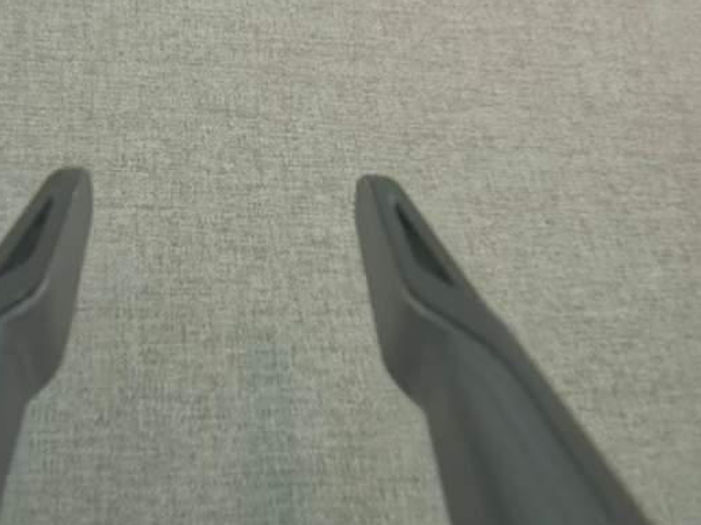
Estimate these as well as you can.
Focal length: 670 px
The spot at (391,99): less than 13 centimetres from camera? no
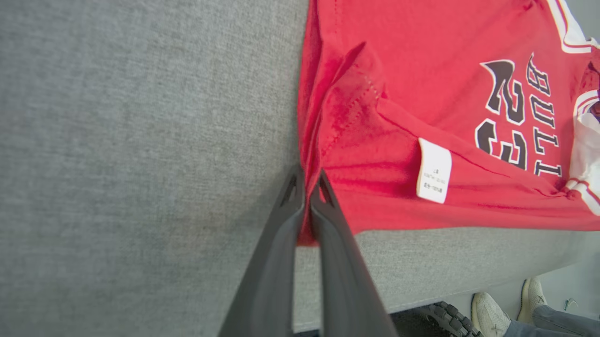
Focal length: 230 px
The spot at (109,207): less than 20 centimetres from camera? yes
